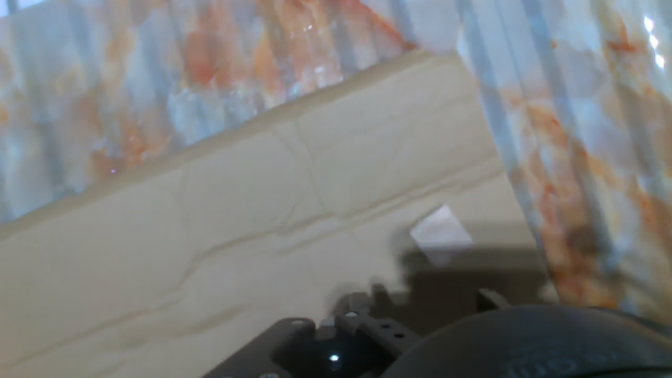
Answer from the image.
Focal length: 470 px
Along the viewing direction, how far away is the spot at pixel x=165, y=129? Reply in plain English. Depth: 0.346 meters.
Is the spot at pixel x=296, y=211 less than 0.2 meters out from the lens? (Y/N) N
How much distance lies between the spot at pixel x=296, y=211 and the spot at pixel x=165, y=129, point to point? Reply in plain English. 0.114 meters or so.
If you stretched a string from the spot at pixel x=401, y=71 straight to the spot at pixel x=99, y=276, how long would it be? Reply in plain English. Roughly 0.257 meters in a straight line.
